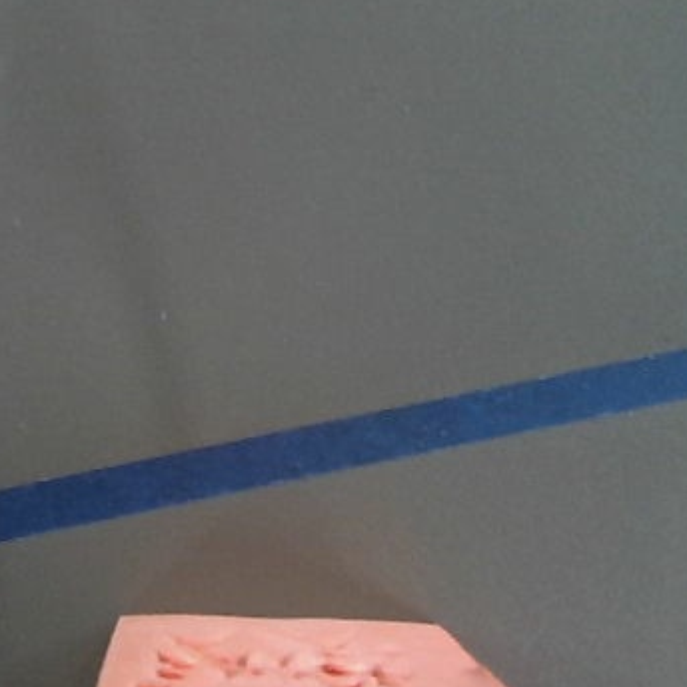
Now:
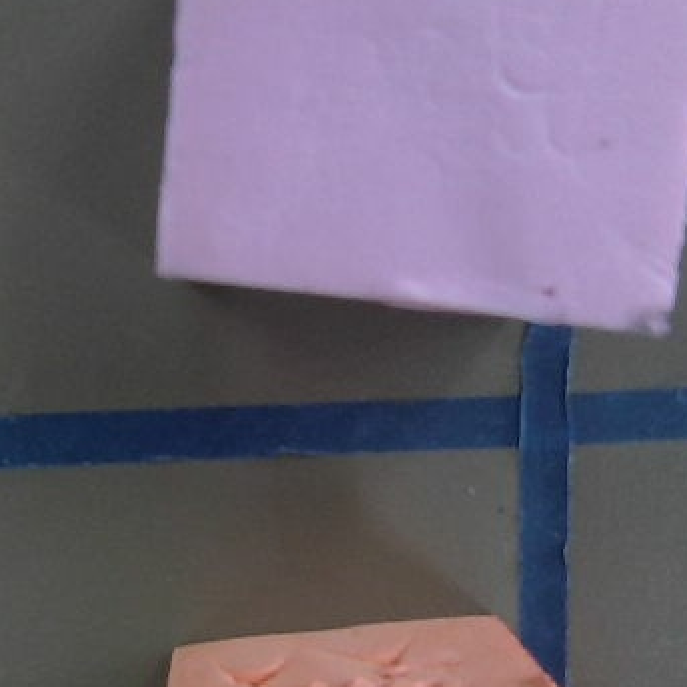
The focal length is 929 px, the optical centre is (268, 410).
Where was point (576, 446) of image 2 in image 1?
out of view
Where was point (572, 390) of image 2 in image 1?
out of view
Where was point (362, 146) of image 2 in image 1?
out of view
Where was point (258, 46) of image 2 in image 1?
out of view
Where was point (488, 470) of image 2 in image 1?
out of view
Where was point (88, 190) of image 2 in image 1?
out of view
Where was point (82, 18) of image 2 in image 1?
out of view
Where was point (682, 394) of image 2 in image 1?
out of view
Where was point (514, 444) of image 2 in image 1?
out of view
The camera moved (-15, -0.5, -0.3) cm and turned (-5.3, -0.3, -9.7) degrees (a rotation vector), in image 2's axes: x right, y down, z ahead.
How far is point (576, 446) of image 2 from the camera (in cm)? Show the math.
Match in image 1: out of view, so can't triangulate
Depth by eye ≈ 17.2 cm
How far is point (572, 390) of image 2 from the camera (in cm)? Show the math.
Match in image 1: out of view, so can't triangulate
Depth by eye ≈ 17.1 cm
